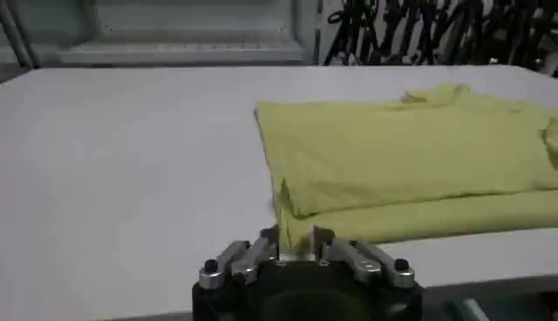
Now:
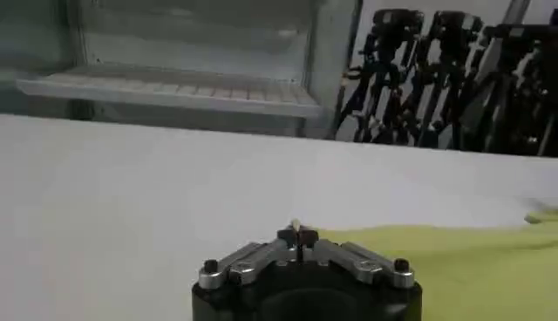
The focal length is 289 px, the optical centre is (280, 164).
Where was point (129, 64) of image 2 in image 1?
[138, 30]
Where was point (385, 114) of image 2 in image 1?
[361, 51]
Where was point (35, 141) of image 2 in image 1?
[109, 80]
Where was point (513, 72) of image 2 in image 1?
[482, 1]
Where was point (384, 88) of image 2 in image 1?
[360, 27]
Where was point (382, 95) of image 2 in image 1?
[359, 34]
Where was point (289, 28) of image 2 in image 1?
out of view
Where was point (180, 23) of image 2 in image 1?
out of view
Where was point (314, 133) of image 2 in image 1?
hidden
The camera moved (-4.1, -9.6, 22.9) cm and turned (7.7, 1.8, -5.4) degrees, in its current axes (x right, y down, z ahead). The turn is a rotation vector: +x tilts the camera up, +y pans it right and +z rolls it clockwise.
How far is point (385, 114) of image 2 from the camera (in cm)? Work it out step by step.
Match in image 1: (361, 51)
Lens distortion: small
Corrected for the turn = (361, 51) rotated by (-7.7, -1.8, 5.4) degrees = (356, 102)
Parallax in x = 356 - 385 = -29 px
Pixels from centre = 356 - 280 = 76 px
Depth = (focal length · move right - pixels from centre · move ahead) / parallax = (289 · (-4.1) - 76 · 22.9) / (-29) = (-1184.9 - 1740.4) / (-29) = -2925.3 / (-29) = 100.9 cm
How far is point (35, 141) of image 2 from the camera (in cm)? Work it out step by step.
Match in image 1: (109, 80)
Lens distortion: small
Corrected for the turn = (109, 80) rotated by (-7.7, -1.8, 5.4) degrees = (109, 104)
Parallax in x = 109 - 35 = 74 px
Pixels from centre = 109 - 280 = -171 px
Depth = (focal length · move right - pixels from centre · move ahead) / parallax = (289 · (-4.1) - (-171) · 22.9) / 74 = (-1184.9 - (-3915.9)) / 74 = 2731 / 74 = 36.9 cm
